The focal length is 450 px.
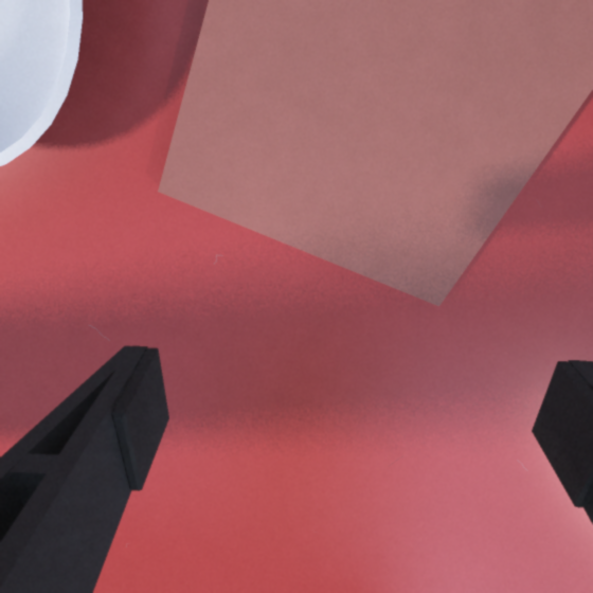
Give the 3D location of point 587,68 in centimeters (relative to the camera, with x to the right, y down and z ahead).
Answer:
(8.2, -6.4, 12.7)

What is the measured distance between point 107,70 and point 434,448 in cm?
20.3

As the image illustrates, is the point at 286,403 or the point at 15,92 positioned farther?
the point at 286,403

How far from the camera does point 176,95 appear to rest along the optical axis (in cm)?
13.9

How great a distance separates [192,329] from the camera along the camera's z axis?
18.5 cm

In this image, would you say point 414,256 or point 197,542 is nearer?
point 414,256

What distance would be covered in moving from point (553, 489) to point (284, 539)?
146 millimetres

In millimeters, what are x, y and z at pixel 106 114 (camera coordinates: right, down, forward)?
(-61, -58, 143)

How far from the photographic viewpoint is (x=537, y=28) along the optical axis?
0.12m

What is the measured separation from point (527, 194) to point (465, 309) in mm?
47

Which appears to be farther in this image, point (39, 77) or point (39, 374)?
point (39, 374)

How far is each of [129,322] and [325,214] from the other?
93 mm

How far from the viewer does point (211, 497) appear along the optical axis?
0.24m

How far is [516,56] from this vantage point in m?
0.13

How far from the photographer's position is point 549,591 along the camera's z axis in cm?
27.2

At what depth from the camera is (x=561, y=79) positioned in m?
0.13

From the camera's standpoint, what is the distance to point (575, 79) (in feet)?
0.42
